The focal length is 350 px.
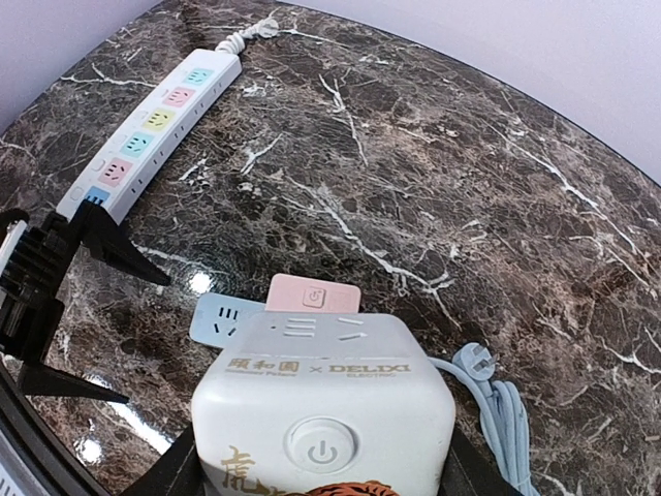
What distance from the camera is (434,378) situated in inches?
2.71

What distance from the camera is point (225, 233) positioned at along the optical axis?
1.122 feet

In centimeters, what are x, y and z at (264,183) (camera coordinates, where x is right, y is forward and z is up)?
(-5.9, 36.8, 6.9)

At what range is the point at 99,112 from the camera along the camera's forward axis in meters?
0.427

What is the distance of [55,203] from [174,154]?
0.565 ft

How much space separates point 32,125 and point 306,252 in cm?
51.5

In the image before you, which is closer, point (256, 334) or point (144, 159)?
point (256, 334)

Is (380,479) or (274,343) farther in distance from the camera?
(274,343)

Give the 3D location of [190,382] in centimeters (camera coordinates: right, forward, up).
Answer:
(-11.4, 28.0, -11.7)

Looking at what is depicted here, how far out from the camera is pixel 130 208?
35.4cm

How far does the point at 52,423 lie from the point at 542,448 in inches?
18.68

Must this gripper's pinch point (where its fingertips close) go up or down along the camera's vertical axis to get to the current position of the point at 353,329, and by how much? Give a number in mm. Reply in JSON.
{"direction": "up", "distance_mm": 29}

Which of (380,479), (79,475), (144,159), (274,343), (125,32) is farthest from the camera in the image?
(125,32)

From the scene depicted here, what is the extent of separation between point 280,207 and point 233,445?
0.996ft

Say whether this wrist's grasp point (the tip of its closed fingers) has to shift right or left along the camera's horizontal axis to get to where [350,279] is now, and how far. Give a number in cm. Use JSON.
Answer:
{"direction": "right", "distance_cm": 2.7}

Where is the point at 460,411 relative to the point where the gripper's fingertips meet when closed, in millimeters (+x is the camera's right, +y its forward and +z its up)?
(120, 176, -90)

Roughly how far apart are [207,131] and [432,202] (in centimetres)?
27.6

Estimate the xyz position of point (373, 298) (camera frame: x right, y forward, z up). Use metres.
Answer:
(0.047, 0.315, -0.044)

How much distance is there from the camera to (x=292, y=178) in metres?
0.371

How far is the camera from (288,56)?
46.7 centimetres

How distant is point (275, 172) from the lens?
0.374 metres

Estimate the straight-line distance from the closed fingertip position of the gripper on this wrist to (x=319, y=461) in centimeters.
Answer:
3.2

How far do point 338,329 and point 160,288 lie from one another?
27.0 cm

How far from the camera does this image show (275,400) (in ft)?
0.209

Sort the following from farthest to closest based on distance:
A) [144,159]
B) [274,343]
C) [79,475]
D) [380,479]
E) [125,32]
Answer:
1. [125,32]
2. [144,159]
3. [79,475]
4. [274,343]
5. [380,479]

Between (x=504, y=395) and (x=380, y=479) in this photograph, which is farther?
(x=504, y=395)

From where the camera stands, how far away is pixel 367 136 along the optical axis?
39.8 centimetres
